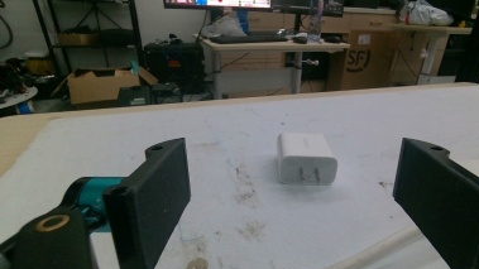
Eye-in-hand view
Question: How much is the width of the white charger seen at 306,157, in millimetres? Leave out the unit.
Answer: 47

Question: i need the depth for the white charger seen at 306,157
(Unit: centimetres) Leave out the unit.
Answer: 21.9

